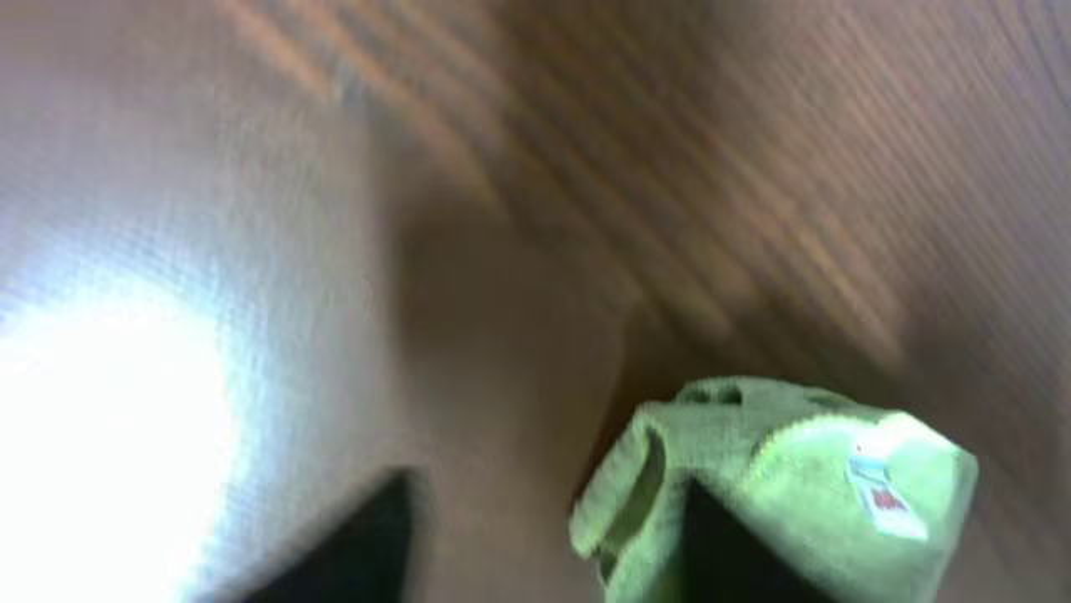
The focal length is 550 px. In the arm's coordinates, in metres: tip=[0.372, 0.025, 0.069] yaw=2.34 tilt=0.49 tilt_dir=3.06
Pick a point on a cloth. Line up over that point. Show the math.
Cloth: pixel (772, 441)
Going straight down, the gripper lands at: (441, 378)
Offset right in the picture ≈ 0.084 m
Offset up in the picture ≈ -0.013 m
Picture right, in the arm's axes = (cos(yaw), sin(yaw)) = (cos(2.34), sin(2.34)) = (-0.696, 0.718)
Picture up, in the arm's axes = (-sin(yaw), cos(yaw)) = (-0.718, -0.696)
Move = offset right × picture right + offset up × picture up = 0.084 × (-0.696, 0.718) + (-0.013) × (-0.718, -0.696) = (-0.049, 0.069) m
Target = tip + move = (0.372, 0.025) + (-0.049, 0.069) = (0.323, 0.094) m
Distance to move = √((-0.049)² + 0.069²) = 0.085 m
Lined up before the move (within 0.02 m)? 0.085 ≥ 0.02, so no
